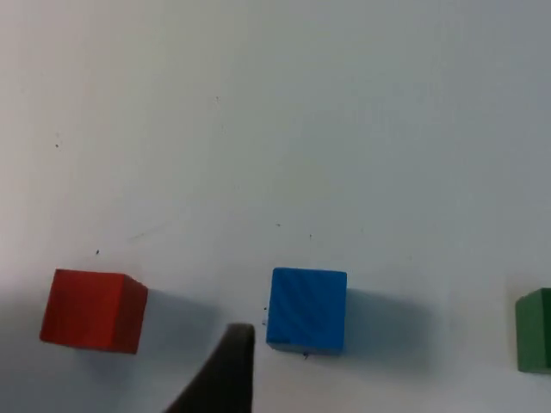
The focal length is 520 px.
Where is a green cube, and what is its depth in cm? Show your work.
Location: (535, 332)
Edge pixels: (532, 292), (532, 372)
Size in pixels = 372 - 292 = 80 px
Physical size ≈ 5.0 cm
Distance = focal length · physical size / size in pixels = 520 · 5.0 / 80 = 32.5 cm
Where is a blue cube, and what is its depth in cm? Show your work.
Location: (308, 311)
Edge pixels: (268, 309), (345, 314)
Size in pixels = √((345 - 268)² + (314 - 309)²) = 77 px
Physical size ≈ 4.9 cm
Distance = focal length · physical size / size in pixels = 520 · 4.9 / 77 = 33.1 cm
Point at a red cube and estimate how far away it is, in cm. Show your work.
Location: (93, 311)
Edge pixels: (47, 301), (143, 318)
Size in pixels = √((143 - 47)² + (318 - 301)²) = 97 px
Physical size ≈ 6.7 cm
Distance = focal length · physical size / size in pixels = 520 · 6.7 / 97 = 35.9 cm
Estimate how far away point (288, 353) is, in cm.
37.5
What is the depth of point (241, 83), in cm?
45.9
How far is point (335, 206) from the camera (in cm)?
41.0
